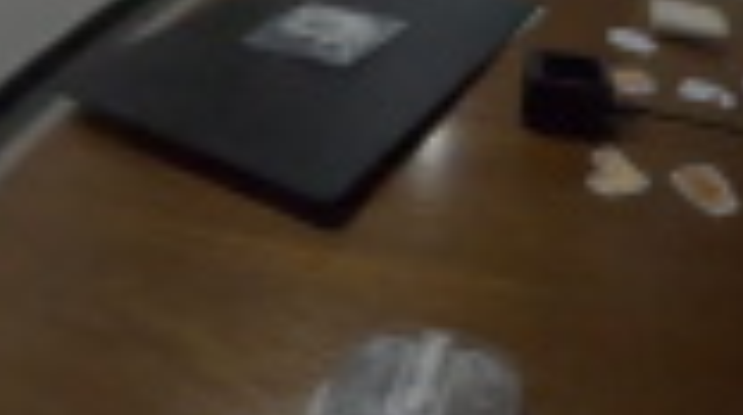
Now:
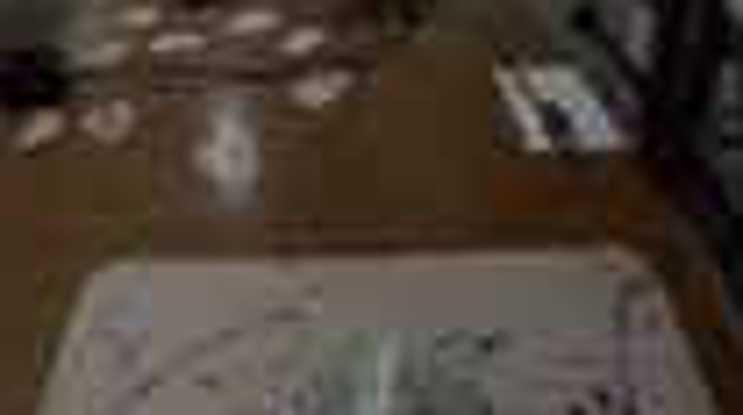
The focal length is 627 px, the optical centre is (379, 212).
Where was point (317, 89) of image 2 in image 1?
out of view
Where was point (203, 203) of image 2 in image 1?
out of view
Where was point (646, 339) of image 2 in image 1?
out of view
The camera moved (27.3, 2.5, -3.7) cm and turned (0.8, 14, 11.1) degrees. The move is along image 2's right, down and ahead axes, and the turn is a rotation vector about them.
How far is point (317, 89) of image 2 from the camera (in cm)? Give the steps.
In image 1: out of view, so can't triangulate
Depth: about 40.6 cm
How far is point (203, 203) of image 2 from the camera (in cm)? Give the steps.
In image 1: out of view, so can't triangulate
Depth: about 31.6 cm
